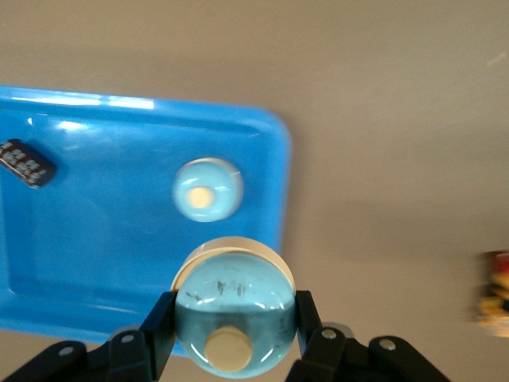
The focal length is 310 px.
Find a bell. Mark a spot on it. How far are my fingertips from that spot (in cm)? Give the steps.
Where the fingertips would meet: at (236, 304), depth ≈ 16.4 cm
Bell: at (233, 316), depth ≈ 12.3 cm
Ahead = object depth − fingertip depth = 12.3 − 16.4 = -4.1 cm
Right of the fingertips ≈ 0.2 cm
Down from the fingertips ≈ -1.0 cm
Total distance = √(ahead² + right² + down²) = √((-4.1)² + 0.2² + (-1.0)²) = 4.2 cm
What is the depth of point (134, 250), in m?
0.340
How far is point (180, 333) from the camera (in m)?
0.133
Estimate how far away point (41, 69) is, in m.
0.308
